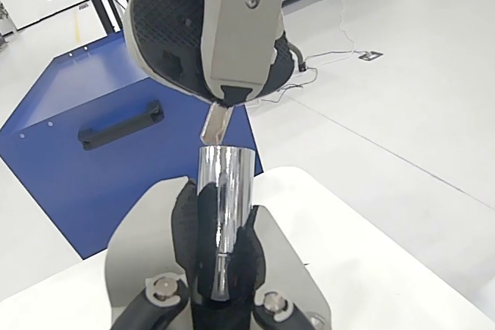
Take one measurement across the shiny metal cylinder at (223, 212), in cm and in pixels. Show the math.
Real size ≈ 5.0 cm
Opposite edges: (218, 300), (227, 145)
Apparent size = √((227 − 218)² + (300 − 145)²) = 155 px
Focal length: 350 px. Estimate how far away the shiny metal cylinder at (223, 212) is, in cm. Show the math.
Distance from the camera = focal length × real size / apparent size = 350 × 5.0 / 155 = 11.3 cm
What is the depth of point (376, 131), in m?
1.745
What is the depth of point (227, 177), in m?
0.116
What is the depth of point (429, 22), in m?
2.577
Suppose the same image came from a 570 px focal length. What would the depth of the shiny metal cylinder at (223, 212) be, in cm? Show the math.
Distance from the camera = focal length × real size / apparent size = 570 × 5.0 / 155 = 18.4 cm
